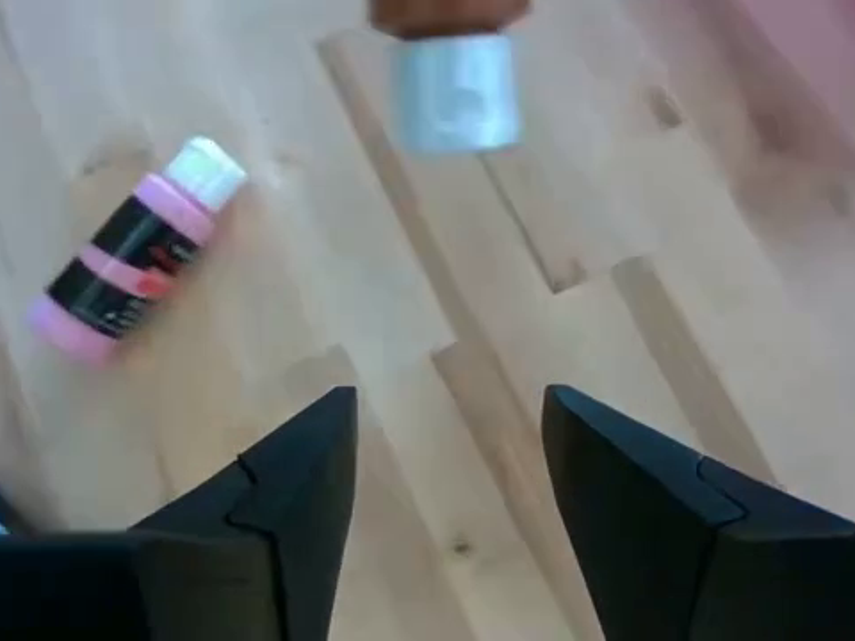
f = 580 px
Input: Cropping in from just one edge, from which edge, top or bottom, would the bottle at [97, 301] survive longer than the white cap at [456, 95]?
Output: top
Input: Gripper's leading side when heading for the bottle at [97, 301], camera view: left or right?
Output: left
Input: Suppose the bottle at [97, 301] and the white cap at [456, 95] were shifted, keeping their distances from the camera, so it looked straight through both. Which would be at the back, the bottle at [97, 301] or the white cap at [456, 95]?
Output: the bottle
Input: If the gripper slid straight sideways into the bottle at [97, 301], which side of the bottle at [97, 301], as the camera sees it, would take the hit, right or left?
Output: right
